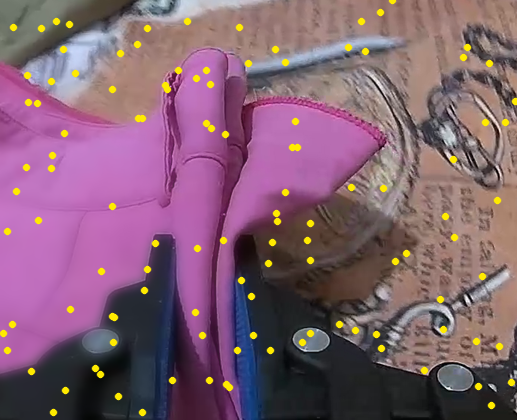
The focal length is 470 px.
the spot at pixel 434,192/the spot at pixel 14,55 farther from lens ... The spot at pixel 14,55
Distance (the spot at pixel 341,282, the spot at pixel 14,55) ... 37.8 centimeters
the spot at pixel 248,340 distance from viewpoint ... 8.6 centimeters
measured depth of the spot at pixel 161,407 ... 7.1 centimeters
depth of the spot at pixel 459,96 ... 21.8 centimeters
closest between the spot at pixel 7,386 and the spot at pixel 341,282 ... The spot at pixel 7,386
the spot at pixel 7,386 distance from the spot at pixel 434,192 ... 17.6 centimeters
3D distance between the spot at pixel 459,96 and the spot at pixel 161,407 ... 20.7 centimeters
